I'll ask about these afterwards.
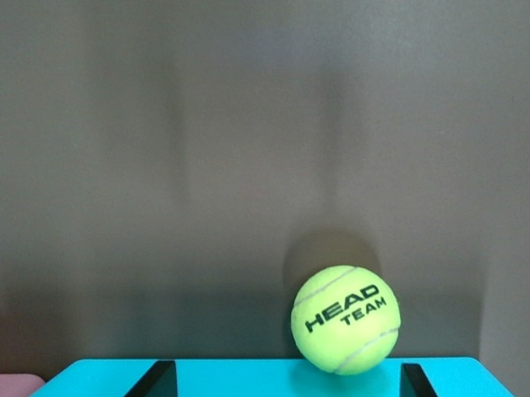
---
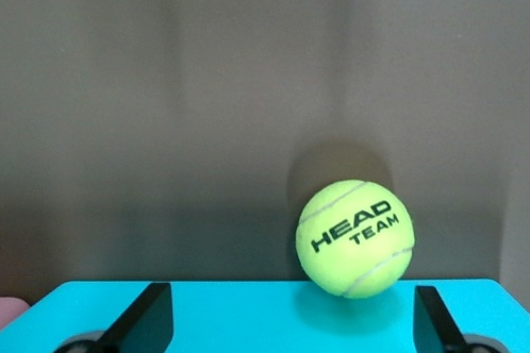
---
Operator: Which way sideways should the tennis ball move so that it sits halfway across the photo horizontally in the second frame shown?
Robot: Left
